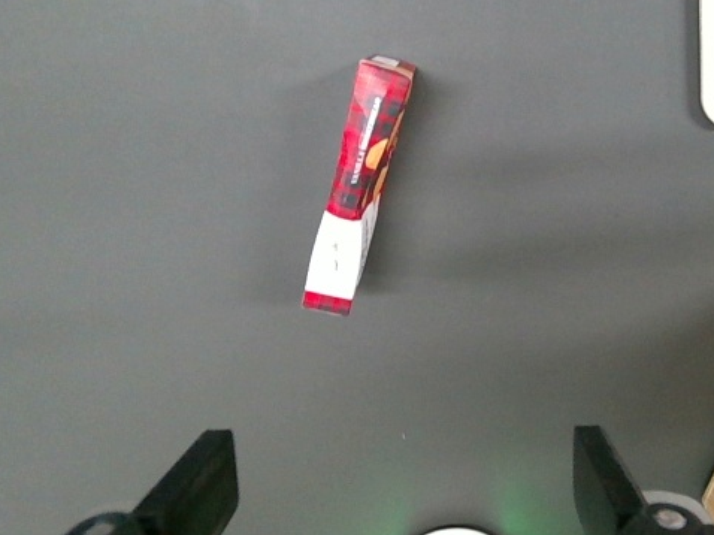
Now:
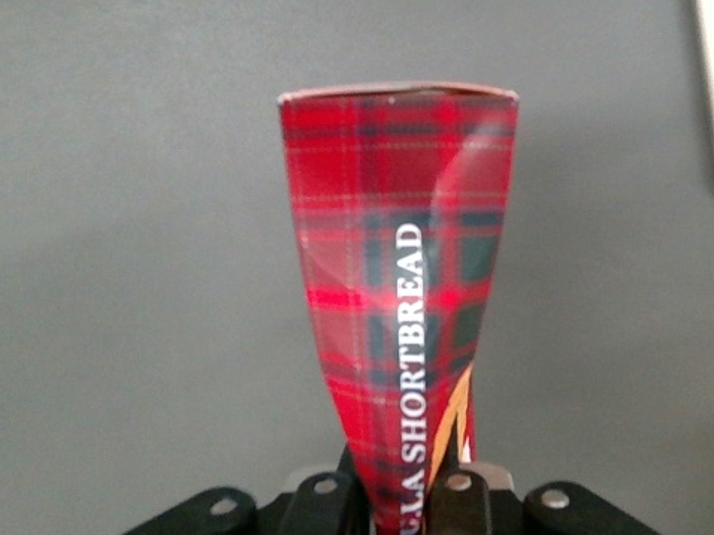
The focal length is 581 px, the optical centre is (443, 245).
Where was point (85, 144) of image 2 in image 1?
[201, 0]
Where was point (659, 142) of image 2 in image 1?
[649, 65]
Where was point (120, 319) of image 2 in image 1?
[208, 140]
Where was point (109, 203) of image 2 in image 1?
[212, 49]
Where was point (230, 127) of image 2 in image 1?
[307, 2]
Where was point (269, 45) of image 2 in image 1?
out of view
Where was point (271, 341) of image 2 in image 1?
[315, 177]
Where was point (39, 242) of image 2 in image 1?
[159, 71]
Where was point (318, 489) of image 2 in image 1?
on the gripper
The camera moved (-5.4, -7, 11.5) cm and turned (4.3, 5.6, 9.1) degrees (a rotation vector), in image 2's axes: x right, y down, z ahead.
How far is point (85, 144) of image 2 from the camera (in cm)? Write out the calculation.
Same point in image 1: (201, 0)
Lens distortion: small
Without the rotation = (201, 0) rotated by (-4.3, -5.6, -9.1) degrees = (105, 85)
Disparity in y = 85 - 144 = -59 px
Pixels from centre = 85 - 245 = -160 px
Depth = (focal length × move down - pixels from centre × move ahead) / disparity = (581 × (-7) - (-160) × 11.5) / (-59) = (-4067 - (-1840)) / (-59) = -2227 / (-59) = 37.7 cm
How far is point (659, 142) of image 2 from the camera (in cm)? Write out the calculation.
Same point in image 1: (649, 65)
Lens distortion: small
Without the rotation = (649, 65) rotated by (-4.3, -5.6, -9.1) degrees = (558, 91)
Disparity in x = 558 - 659 = -101 px
Pixels from centre = 558 - 443 = 115 px
Depth = (focal length × move right - pixels from centre × move ahead) / disparity = (581 × (-5.4) - 115 × 11.5) / (-101) = (-3137.4 - 1322.5) / (-101) = -4459.9 / (-101) = 44.2 cm
